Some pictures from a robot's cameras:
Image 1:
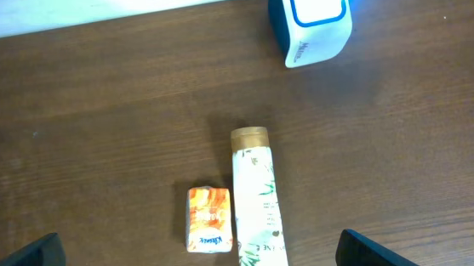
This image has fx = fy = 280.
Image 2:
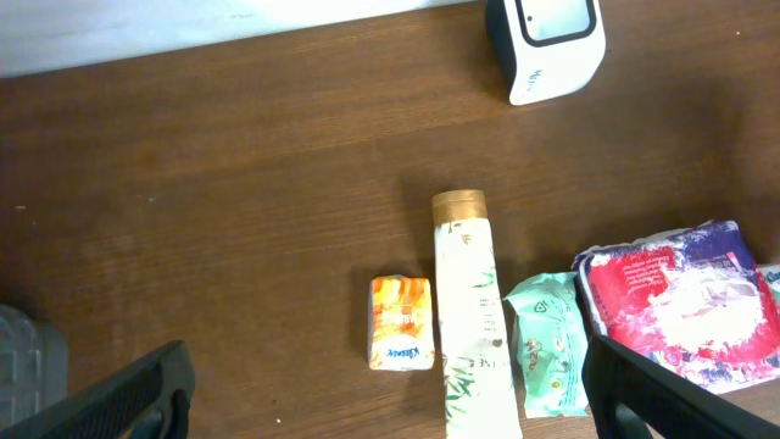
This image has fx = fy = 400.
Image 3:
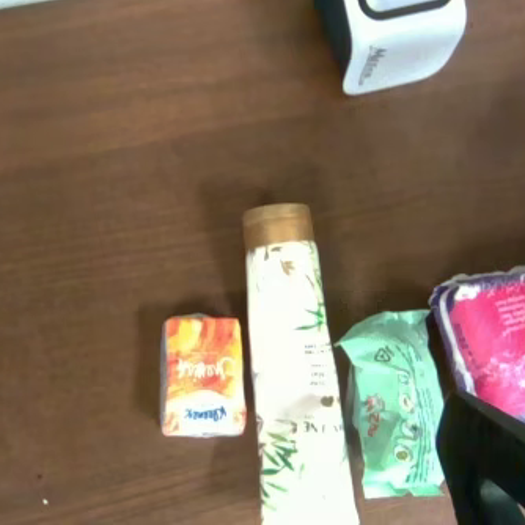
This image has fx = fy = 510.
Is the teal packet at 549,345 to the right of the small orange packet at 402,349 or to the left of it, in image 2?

right

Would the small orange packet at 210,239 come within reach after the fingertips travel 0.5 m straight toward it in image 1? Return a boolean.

true

